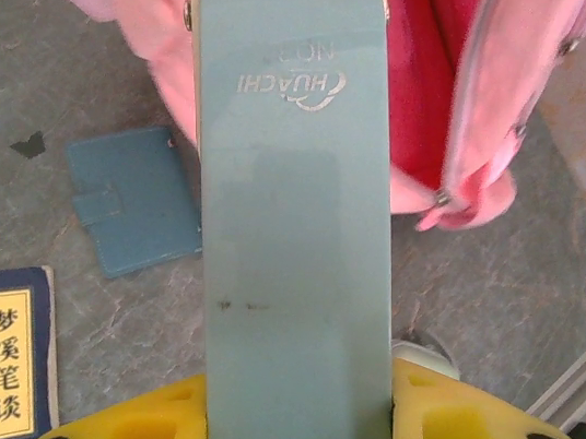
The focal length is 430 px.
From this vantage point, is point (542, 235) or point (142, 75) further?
point (542, 235)

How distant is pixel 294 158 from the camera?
0.072m

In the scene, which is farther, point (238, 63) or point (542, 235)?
point (542, 235)

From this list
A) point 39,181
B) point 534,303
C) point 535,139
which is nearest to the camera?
point 39,181

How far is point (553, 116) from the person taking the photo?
0.575 metres

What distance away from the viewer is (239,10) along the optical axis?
0.073m

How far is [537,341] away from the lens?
474 mm

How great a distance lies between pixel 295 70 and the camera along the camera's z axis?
0.239ft

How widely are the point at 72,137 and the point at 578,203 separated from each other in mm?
589

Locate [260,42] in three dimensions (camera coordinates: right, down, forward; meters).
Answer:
(-0.005, -0.030, 0.073)

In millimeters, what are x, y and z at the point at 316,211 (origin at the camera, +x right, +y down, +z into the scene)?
(4, -1, 72)

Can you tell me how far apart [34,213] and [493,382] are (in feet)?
1.473

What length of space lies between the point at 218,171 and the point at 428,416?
0.171 feet

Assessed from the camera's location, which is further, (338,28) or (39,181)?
(39,181)

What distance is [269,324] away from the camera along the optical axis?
2.81 inches

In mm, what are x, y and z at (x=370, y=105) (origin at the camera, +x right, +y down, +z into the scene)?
(13, -20, 74)

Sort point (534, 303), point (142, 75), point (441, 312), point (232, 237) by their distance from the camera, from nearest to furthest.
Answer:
1. point (232, 237)
2. point (142, 75)
3. point (441, 312)
4. point (534, 303)

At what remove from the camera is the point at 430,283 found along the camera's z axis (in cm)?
43.3

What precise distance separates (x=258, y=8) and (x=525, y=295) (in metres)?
0.504

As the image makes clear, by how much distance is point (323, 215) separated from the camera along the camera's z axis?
72mm

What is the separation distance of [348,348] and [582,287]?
1.871 ft

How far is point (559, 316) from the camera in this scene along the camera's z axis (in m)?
0.496

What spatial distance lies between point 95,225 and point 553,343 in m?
0.493
